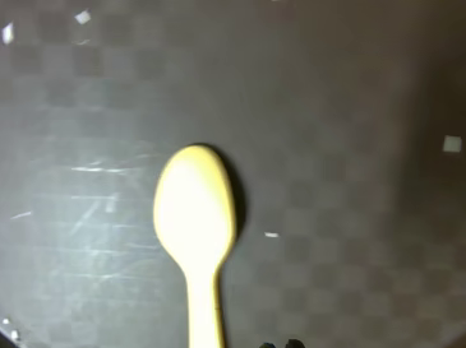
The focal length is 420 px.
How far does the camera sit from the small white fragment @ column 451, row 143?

16.7cm

